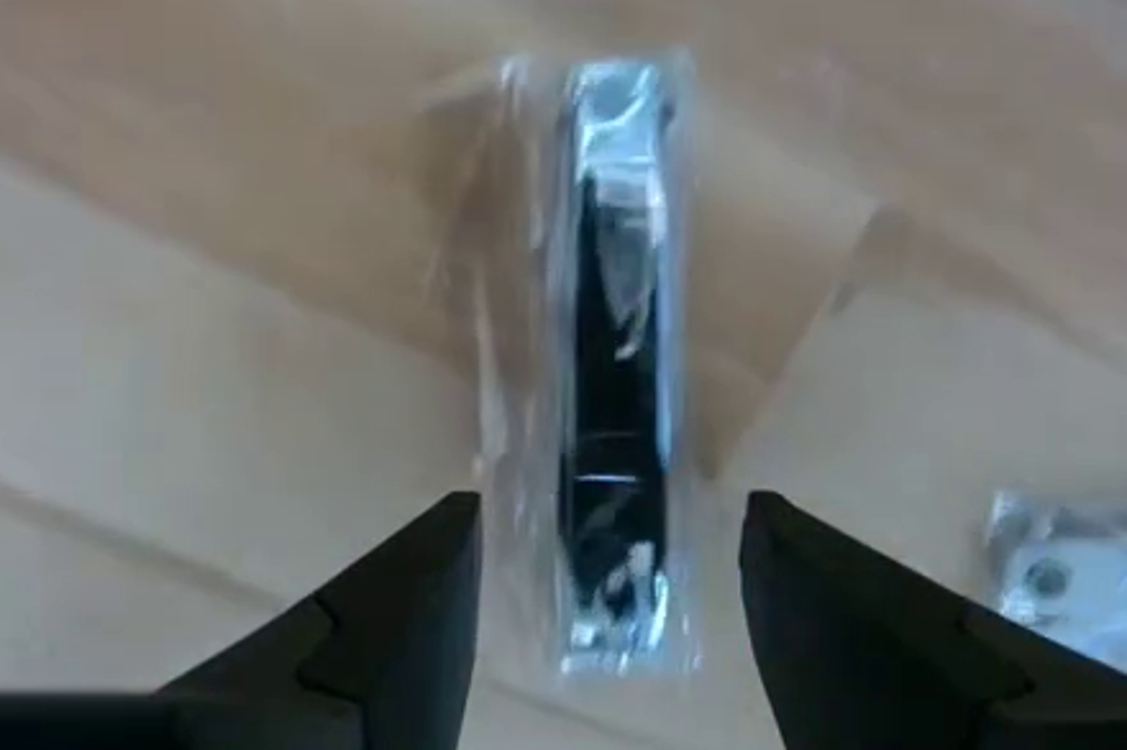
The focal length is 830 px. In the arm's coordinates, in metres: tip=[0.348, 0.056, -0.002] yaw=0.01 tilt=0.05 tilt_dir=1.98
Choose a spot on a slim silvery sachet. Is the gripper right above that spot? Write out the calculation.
Slim silvery sachet: at (608, 382)
Going straight down, the gripper lands at: (612, 523)
Offset right in the picture: about -0.001 m
Offset up in the picture: about 0.019 m
Picture right, in the arm's axes = (cos(yaw), sin(yaw)) = (cos(0.01), sin(0.01)) = (1.000, 0.010)
Picture up, in the arm's axes = (-sin(yaw), cos(yaw)) = (-0.010, 1.000)
Move = offset right * picture right + offset up * picture up = -0.001 * (1.000, 0.010) + 0.019 * (-0.010, 1.000) = (-0.001, 0.019) m
New position = tip + move = (0.348, 0.056) + (-0.001, 0.019) = (0.347, 0.075) m
Length of the move = sqrt((-0.001)^2 + 0.019^2) = 0.019 m
Lined up (within 0.02 m)? 0.019 < 0.02, so yes
